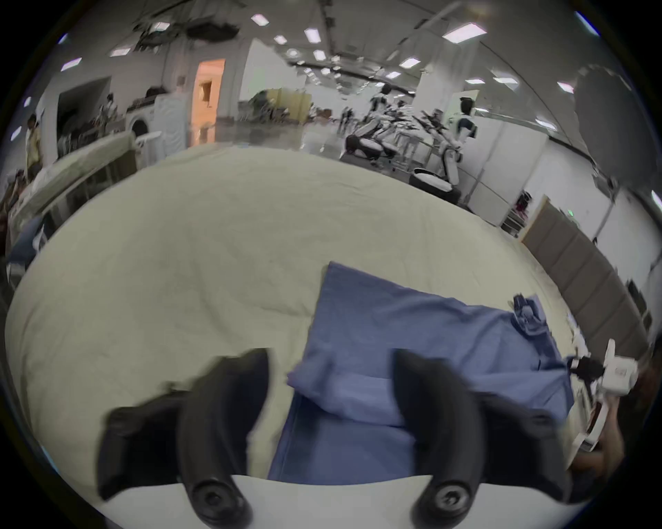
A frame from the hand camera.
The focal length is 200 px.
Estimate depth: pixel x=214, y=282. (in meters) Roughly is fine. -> roughly 0.21 meters
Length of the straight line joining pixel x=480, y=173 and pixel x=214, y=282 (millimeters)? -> roughly 3862 millimeters
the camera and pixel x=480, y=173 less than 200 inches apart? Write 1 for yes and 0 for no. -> 1
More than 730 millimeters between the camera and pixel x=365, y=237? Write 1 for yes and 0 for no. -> 0
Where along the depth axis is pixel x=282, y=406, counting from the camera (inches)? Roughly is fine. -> roughly 5 inches
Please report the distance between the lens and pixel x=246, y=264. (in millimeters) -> roughly 248 millimeters
